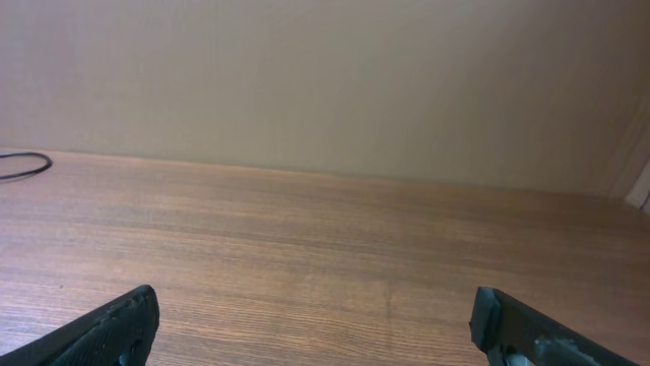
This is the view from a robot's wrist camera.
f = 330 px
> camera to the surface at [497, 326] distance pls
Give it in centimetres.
about 8.4 cm
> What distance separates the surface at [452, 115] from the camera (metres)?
about 0.568 m
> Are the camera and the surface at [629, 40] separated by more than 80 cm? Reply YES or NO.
NO
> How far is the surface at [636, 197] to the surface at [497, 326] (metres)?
about 0.714 m
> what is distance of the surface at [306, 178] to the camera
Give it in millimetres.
about 604 mm
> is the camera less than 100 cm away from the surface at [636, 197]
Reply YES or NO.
YES
